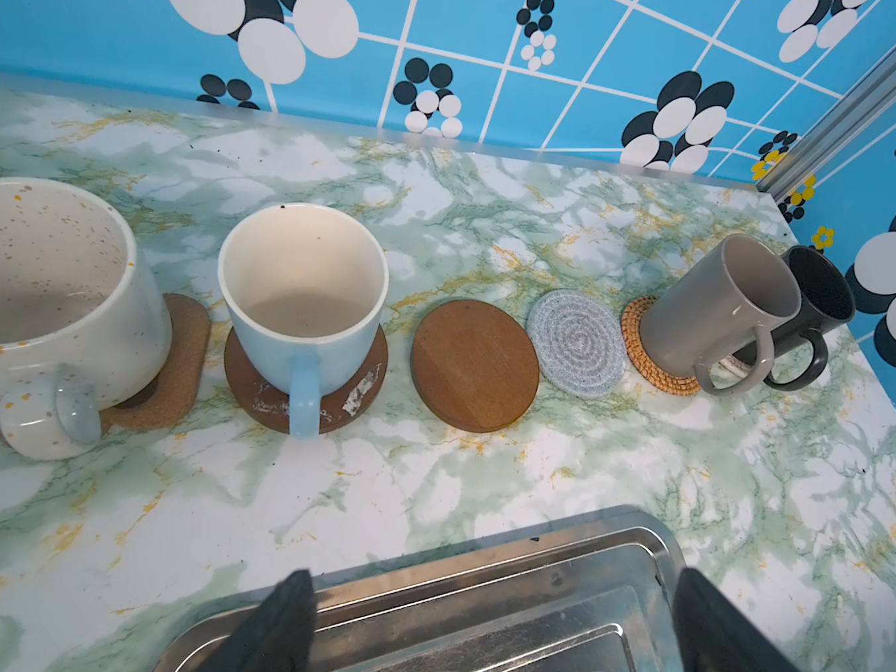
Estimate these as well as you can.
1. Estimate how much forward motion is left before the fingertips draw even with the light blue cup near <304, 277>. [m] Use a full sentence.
Projected onto the approach axis, the distance from the fingertips to the light blue cup near <304, 277> comes to 0.206 meters.
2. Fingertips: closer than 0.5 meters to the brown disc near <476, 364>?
Yes
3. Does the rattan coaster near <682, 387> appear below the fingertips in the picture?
No.
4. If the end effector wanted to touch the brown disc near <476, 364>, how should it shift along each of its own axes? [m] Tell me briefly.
You'd move 0.009 meters left, 0.092 meters down and 0.253 meters forward.
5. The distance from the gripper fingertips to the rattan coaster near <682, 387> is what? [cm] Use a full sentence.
Measured from the fingertips, the rattan coaster near <682, 387> is 39.0 centimeters away.
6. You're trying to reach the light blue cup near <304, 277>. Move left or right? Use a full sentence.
To bring the tool in line with the light blue cup near <304, 277>, nudge it left.
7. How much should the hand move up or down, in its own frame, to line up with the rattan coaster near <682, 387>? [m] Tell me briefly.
It's 0.148 meters down.
